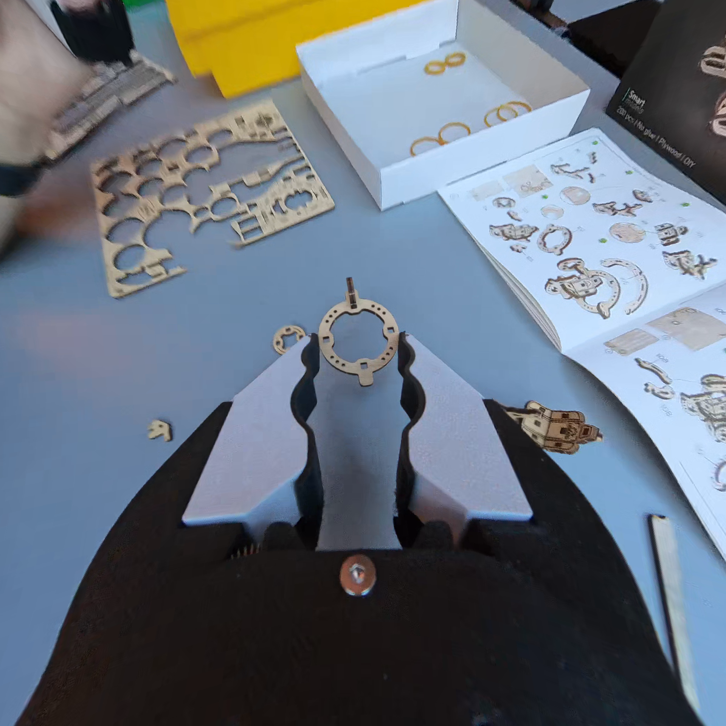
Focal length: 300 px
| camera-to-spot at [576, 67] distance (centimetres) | 28.2 |
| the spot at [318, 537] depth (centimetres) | 15.7 |
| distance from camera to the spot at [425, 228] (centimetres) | 22.7 |
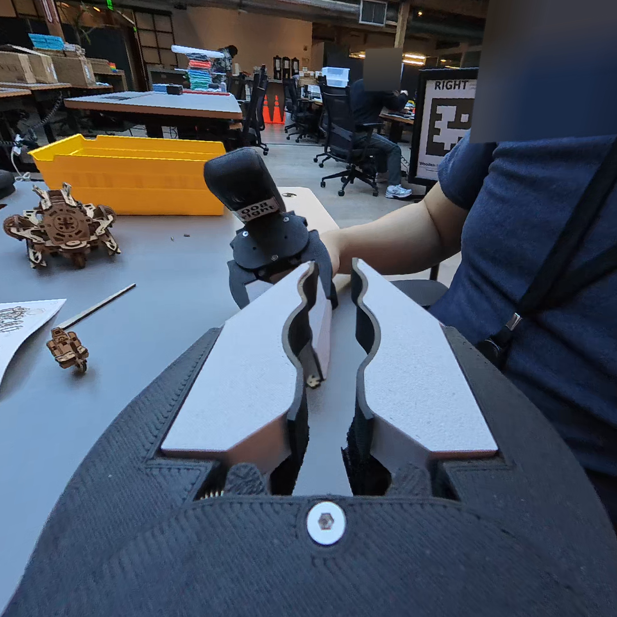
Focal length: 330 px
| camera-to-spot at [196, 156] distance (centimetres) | 74.9 |
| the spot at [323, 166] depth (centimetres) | 437.0 |
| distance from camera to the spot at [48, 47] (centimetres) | 480.8 |
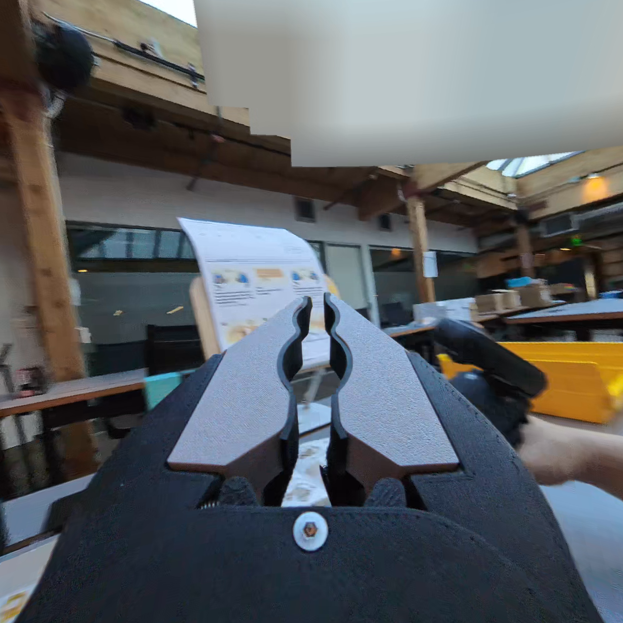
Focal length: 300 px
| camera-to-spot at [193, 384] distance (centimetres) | 8.5 |
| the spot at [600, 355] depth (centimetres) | 59.6 |
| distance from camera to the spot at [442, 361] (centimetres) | 66.9 |
